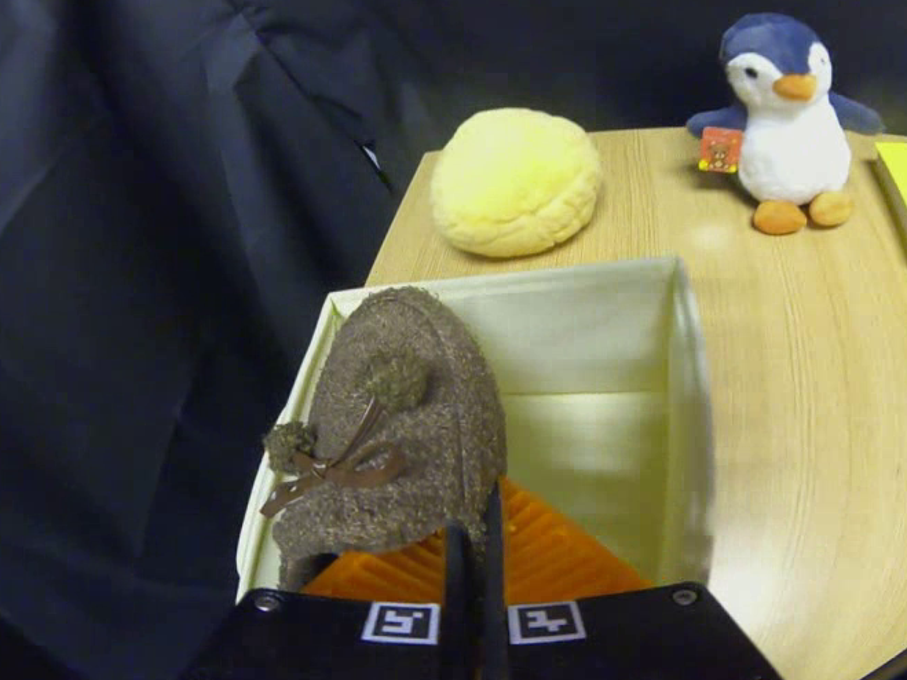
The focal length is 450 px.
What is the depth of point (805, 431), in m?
0.26
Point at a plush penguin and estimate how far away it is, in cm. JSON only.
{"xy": [790, 114], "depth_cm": 28.0}
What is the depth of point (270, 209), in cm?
70.6
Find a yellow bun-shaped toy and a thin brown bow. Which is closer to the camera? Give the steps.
Yellow bun-shaped toy: at (515, 170), depth: about 36.2 cm
Thin brown bow: at (369, 452), depth: about 12.5 cm
Depths: 12.5 < 36.2
Closer: thin brown bow
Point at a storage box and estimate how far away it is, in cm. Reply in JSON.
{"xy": [589, 328], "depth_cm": 23.5}
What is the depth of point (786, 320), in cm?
31.6
